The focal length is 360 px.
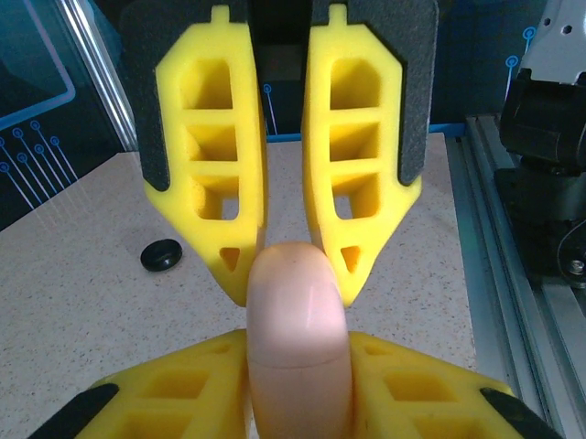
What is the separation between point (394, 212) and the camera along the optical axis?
3.20 inches

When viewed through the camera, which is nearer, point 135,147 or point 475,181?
point 475,181

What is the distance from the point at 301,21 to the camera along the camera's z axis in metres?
0.10

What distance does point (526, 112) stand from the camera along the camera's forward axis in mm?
303

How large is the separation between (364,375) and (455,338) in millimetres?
252

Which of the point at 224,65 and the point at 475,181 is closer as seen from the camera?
the point at 224,65

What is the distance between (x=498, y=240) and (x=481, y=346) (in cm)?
14.1

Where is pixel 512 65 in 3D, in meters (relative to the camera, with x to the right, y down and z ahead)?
(0.352, -0.247, 0.566)

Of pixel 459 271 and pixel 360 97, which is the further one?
pixel 459 271

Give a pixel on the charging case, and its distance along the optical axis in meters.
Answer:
(298, 357), 0.062 meters

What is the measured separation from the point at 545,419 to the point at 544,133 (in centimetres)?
21.7

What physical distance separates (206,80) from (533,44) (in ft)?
1.07

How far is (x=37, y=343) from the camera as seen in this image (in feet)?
1.18

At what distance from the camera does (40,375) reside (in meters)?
0.33

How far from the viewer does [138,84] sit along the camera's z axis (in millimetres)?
73

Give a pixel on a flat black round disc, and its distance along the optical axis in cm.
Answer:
(161, 255), 41.6 cm

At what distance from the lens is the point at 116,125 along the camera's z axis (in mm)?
817

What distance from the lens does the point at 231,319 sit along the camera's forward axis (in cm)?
33.9

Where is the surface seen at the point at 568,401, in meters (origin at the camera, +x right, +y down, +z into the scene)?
(0.176, 0.117, 0.225)
